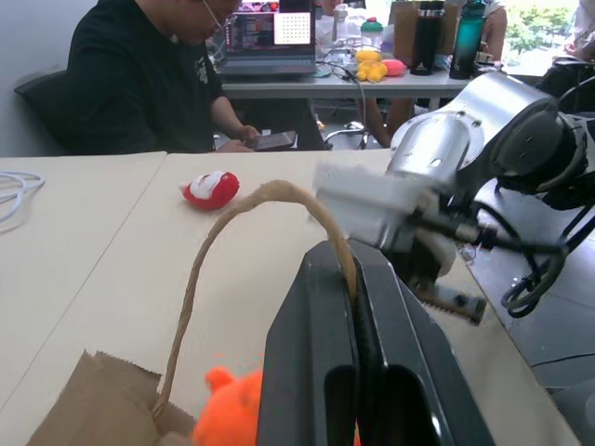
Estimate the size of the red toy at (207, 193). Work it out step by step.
Physical span ≈ 7.3 cm
Opposite edges: (190, 201), (237, 180)
Span in pixels = √((237 − 190)² + (201 − 180)²) = 51 px
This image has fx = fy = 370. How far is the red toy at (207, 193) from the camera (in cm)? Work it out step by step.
Distance = focal length × physical span ÷ span in pixels = 370 × 7.3 ÷ 51 = 53.0 cm
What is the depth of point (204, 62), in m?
0.945
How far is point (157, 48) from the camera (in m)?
0.861
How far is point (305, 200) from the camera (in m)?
0.082
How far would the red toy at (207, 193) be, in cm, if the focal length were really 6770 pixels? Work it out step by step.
Distance = focal length × physical span ÷ span in pixels = 6770 × 7.3 ÷ 51 = 969.0 cm
